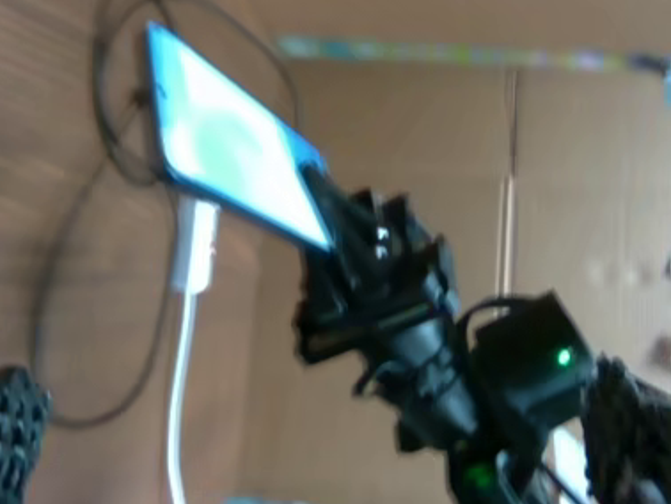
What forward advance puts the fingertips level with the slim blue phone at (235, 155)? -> Around 15.8 cm
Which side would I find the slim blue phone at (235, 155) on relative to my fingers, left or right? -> Left
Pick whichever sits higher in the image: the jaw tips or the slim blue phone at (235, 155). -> The slim blue phone at (235, 155)
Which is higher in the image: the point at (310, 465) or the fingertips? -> The fingertips
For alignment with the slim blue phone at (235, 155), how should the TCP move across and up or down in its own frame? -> Left by 3.7 cm, down by 2.2 cm
